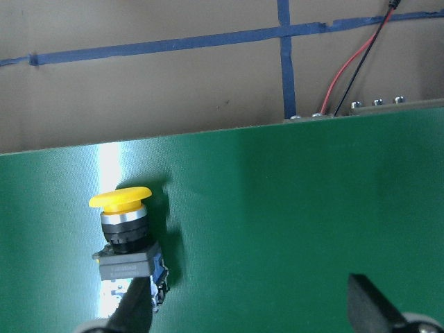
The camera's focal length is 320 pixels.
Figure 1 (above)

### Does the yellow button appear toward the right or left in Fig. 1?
left

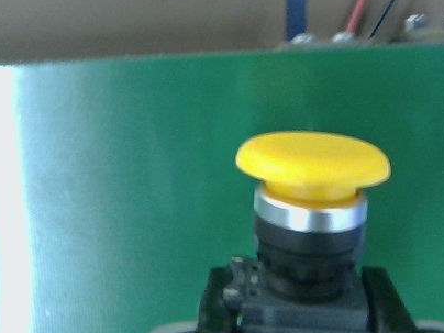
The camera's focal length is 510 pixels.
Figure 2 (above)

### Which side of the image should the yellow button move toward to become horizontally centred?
left

